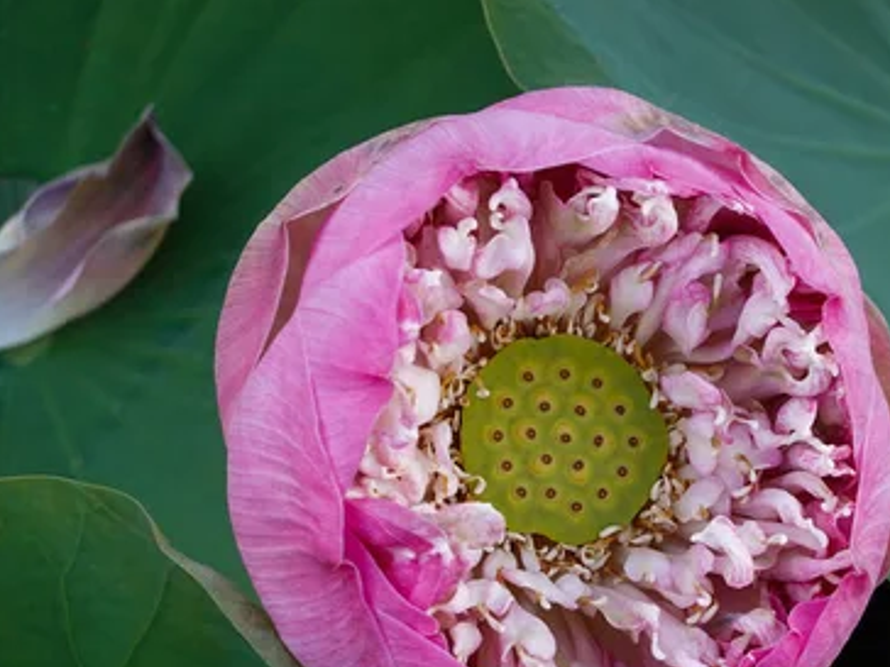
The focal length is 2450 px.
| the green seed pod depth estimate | 37.0 cm |
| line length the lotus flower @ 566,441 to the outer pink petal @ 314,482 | 5.9 cm |
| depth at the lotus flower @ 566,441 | 37.0 cm |
